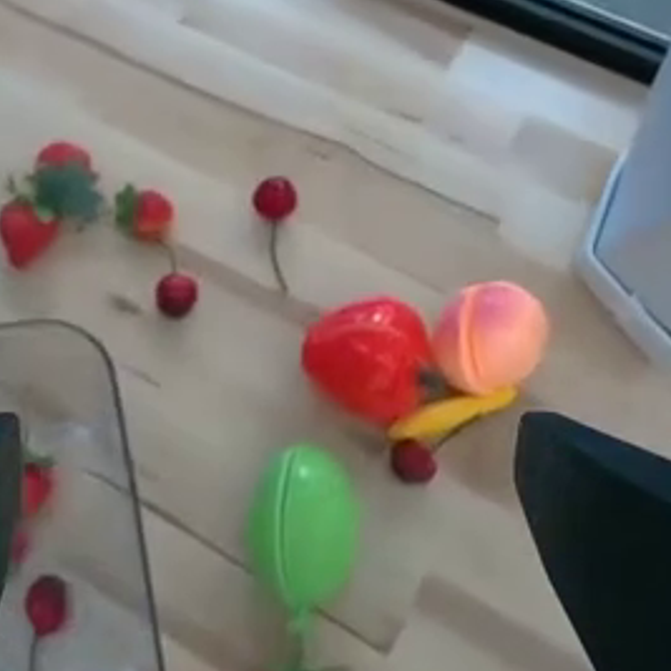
In the camera's view, which way would the green fruit at column 305, row 503 need to slide to line up with the red fruit at column 49, row 591: right or left?
Answer:
left
Which side of the green fruit at column 305, row 503 is the inner side, facing the red fruit at column 49, row 591, in the image, right or left?
Answer:
left
Reading the image line by line, starting at the top like a page of text, which of the strawberry at column 144, row 209 or the red fruit at column 49, row 591 comes later?
Answer:
the red fruit
